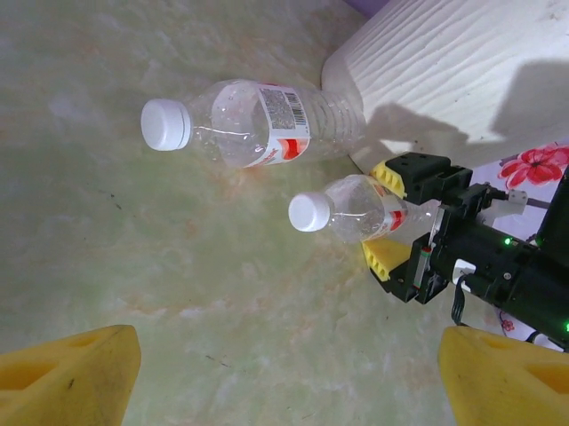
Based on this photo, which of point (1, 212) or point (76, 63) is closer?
point (1, 212)

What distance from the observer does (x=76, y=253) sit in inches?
7.56

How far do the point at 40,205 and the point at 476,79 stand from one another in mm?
350

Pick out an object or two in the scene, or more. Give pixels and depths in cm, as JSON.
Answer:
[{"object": "labelled bottle", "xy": [253, 124], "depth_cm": 24.4}]

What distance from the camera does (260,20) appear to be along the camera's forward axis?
1.308 ft

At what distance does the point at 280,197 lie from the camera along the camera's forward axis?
32.3cm

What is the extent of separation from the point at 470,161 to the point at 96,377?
15.84 inches

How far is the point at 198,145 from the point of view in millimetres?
236

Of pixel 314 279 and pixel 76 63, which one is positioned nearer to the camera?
pixel 76 63

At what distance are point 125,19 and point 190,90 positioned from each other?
69 millimetres

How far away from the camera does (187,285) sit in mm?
230

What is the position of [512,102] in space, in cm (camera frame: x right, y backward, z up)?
(20.5, -31.1, 9.9)

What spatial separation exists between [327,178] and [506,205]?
17.4 centimetres

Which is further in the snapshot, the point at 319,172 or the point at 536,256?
the point at 319,172

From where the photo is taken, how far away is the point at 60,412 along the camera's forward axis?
0.209 ft

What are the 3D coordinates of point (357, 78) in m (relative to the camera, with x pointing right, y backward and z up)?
(0.082, -0.389, 0.150)

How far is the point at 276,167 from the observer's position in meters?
0.333

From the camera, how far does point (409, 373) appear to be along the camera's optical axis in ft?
1.210
